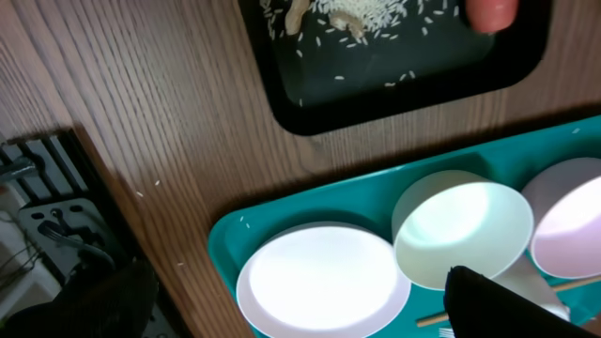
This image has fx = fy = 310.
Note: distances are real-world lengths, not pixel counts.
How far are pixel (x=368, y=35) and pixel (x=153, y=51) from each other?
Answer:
6.4 in
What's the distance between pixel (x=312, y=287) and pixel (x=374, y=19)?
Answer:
11.1 in
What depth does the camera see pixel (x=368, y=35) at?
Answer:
8.9 in
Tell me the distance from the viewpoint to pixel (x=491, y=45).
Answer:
9.1 in
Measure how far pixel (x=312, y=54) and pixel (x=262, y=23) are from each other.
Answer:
1.7 in
